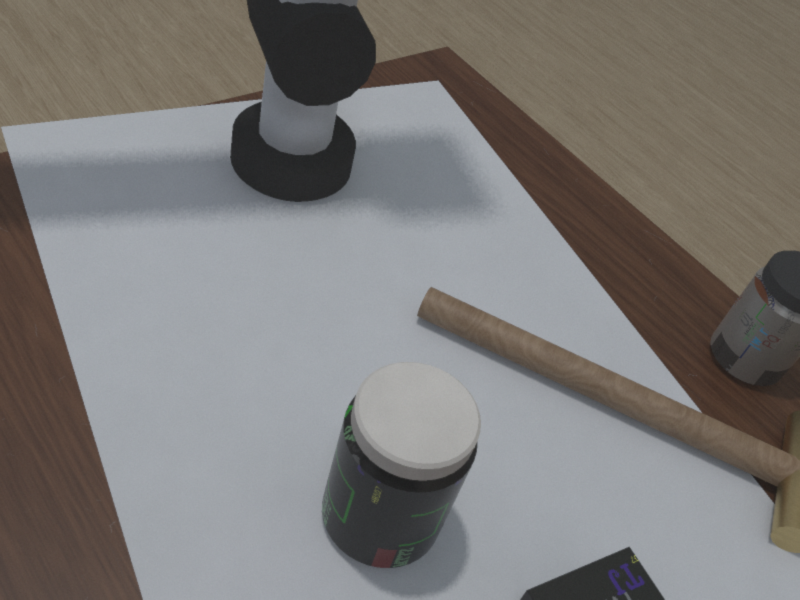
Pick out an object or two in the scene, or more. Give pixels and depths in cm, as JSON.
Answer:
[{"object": "jar", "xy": [399, 463], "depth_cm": 44.2}]

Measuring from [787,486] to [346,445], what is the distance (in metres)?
0.33

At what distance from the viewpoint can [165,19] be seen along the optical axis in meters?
2.25

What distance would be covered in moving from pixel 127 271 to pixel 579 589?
38.1 cm

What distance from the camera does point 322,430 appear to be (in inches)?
22.80

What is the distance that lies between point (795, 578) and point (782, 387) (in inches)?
6.75

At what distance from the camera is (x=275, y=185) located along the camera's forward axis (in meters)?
0.71

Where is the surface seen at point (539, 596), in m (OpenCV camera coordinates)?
(0.080, 0.170, 0.499)

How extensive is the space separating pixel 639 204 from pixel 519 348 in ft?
5.19

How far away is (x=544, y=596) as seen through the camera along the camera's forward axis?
0.50 metres

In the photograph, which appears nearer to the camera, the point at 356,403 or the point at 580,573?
the point at 356,403

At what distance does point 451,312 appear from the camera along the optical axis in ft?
2.12

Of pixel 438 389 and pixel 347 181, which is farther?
pixel 347 181

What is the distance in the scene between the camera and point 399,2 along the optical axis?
255.5cm

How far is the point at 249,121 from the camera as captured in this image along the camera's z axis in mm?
731

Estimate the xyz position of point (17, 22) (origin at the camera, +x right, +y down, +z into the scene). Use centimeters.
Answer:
(-92.5, -67.1, 210.9)

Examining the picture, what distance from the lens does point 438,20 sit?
2.53m
